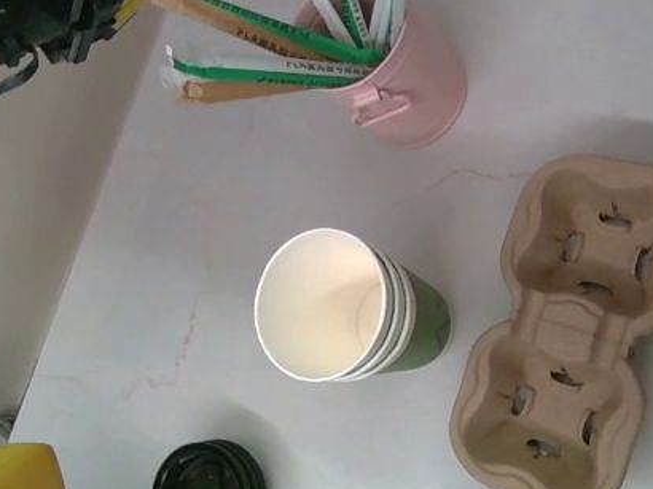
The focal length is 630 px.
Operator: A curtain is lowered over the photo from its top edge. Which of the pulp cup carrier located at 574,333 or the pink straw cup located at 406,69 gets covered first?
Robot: the pink straw cup
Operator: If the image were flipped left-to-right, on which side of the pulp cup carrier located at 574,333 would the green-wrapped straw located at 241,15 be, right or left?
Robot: right
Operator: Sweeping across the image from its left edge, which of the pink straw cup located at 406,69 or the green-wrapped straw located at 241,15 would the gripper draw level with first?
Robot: the green-wrapped straw
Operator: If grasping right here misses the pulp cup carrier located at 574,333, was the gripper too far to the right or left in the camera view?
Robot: left
